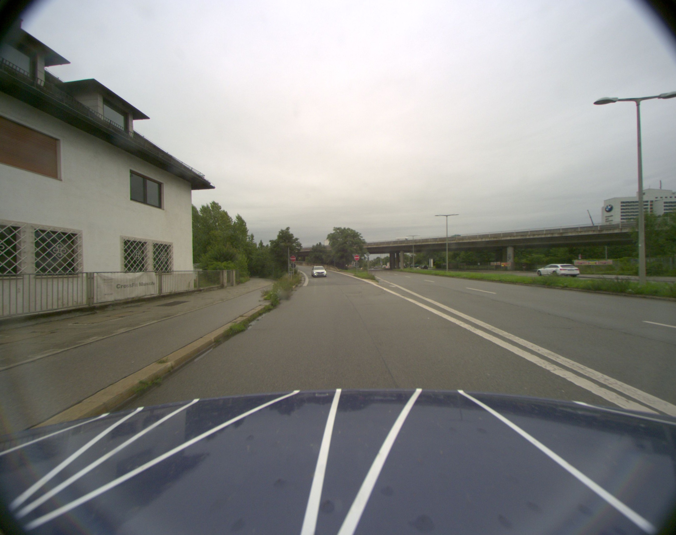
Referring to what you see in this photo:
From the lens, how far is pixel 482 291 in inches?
525

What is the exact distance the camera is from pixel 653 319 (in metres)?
6.23

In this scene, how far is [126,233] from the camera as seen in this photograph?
10.3 metres

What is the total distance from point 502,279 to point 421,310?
12951 millimetres

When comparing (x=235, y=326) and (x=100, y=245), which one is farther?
(x=100, y=245)

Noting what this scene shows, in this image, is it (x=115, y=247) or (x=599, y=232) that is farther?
(x=599, y=232)

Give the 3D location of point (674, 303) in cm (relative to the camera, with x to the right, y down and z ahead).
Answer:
(1113, 110, 788)

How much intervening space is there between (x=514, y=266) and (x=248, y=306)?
6044cm

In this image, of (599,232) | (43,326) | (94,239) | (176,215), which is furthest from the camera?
(599,232)

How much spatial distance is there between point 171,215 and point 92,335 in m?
9.04

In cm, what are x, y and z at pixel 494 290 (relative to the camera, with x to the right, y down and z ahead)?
(859, 115, 1315)

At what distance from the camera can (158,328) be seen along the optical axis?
6008mm

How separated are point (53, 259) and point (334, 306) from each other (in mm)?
10610

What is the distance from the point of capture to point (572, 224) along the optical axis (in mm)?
42903

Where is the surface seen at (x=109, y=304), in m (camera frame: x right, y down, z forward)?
(-7.33, 1.09, 7.59)

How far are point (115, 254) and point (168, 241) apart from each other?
2747 mm

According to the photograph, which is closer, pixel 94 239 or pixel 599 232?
pixel 94 239

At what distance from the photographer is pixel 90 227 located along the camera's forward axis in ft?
29.3

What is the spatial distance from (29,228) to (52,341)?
5042mm

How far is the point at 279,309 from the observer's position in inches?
382

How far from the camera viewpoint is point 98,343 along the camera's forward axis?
483 cm

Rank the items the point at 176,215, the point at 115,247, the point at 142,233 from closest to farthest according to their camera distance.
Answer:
the point at 115,247, the point at 142,233, the point at 176,215

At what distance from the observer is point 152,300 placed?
933 cm
